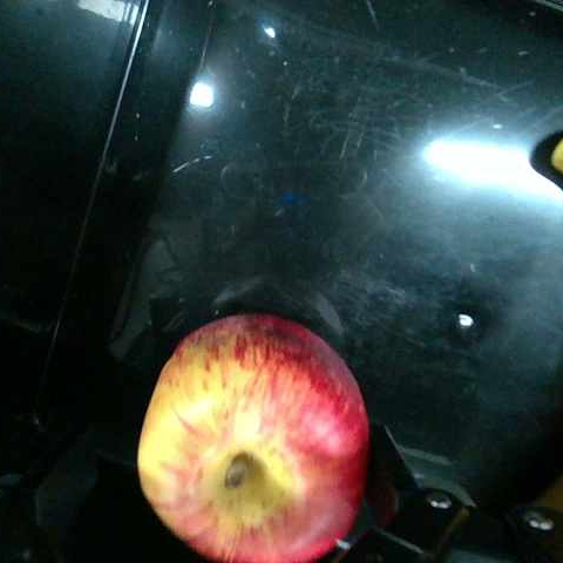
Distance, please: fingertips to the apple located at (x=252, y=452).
5.0 centimeters away.
